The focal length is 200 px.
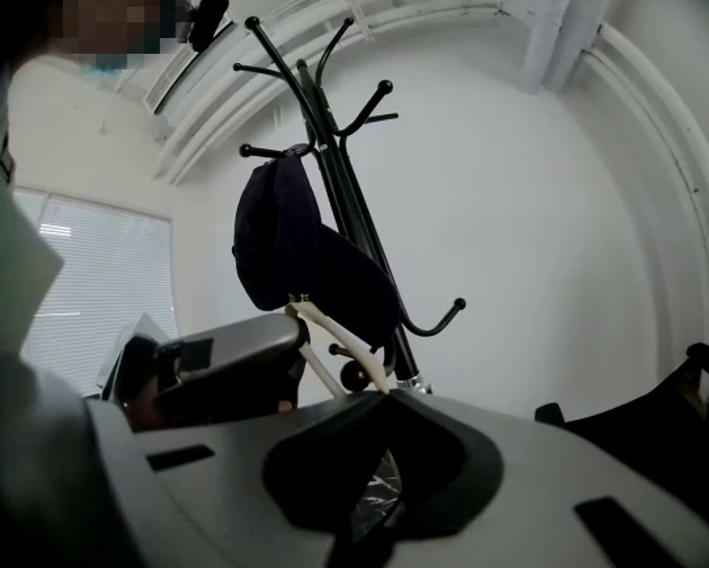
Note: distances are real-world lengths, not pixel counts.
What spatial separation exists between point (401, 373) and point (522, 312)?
28.97 inches

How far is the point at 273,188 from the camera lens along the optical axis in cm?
21.4

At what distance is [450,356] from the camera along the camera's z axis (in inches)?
29.45

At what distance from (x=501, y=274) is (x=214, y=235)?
1950 mm

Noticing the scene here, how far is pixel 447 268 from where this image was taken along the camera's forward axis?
2.505 ft

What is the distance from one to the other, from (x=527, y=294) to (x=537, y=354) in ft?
0.879

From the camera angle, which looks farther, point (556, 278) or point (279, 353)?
point (556, 278)

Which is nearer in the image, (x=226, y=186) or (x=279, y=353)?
(x=279, y=353)

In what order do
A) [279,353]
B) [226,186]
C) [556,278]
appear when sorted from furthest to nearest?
[226,186] → [556,278] → [279,353]

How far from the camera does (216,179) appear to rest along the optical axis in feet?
5.069

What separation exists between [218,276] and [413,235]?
1434mm

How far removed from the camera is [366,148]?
36.72 inches

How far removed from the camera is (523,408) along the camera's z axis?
592 mm

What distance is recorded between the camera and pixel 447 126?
0.762m

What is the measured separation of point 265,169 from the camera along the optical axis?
0.758 ft

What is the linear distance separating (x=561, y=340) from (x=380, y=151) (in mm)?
1227

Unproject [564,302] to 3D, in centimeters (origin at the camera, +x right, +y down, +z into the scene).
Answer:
(85.9, 6.9, 55.0)

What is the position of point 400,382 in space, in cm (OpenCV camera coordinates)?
(5.6, 12.6, 23.1)

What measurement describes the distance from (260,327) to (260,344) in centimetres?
1.2

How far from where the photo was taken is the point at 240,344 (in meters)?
0.101

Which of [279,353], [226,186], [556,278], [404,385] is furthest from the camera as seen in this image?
[226,186]

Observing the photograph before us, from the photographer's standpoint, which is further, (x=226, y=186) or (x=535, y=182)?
(x=226, y=186)

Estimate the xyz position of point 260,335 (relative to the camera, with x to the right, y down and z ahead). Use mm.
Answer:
(-54, 28, 106)
